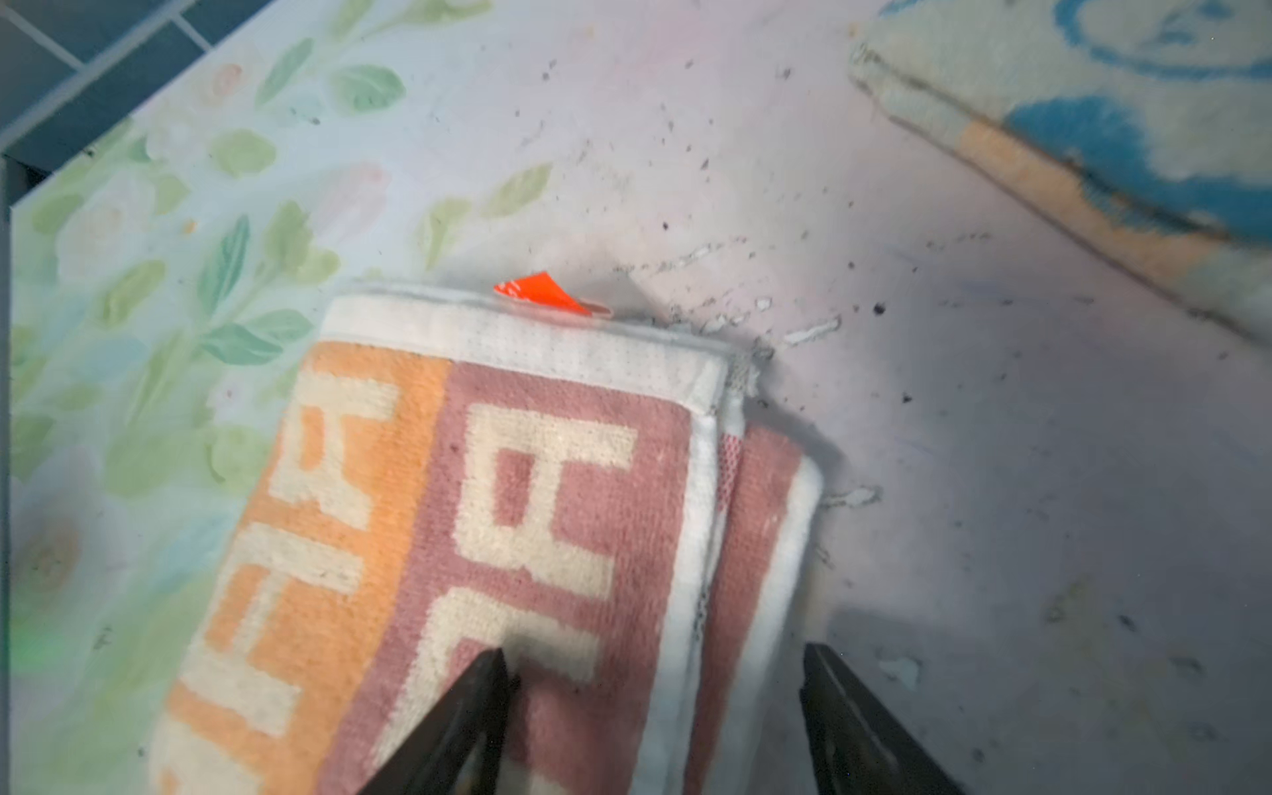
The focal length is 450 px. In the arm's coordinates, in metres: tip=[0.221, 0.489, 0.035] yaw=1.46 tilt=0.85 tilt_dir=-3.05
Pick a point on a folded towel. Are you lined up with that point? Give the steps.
Folded towel: at (550, 495)
Spot straight below the gripper: (645, 667)
Gap right in the picture ≈ -0.019 m
Gap up in the picture ≈ 0.032 m
Picture right, in the arm's axes = (cos(yaw), sin(yaw)) = (cos(1.46), sin(1.46)) = (0.111, 0.994)
Picture up, in the arm's axes = (-sin(yaw), cos(yaw)) = (-0.994, 0.111)
Move = gap right · picture right + gap up · picture up = -0.019 · (0.111, 0.994) + 0.032 · (-0.994, 0.111) = (-0.034, -0.015) m
Target = tip + move = (0.221, 0.489) + (-0.034, -0.015) = (0.187, 0.474) m
Distance to move = √((-0.034)² + (-0.015)²) = 0.037 m
Lined up (within 0.02 m)? 0.037 ≥ 0.02, so no
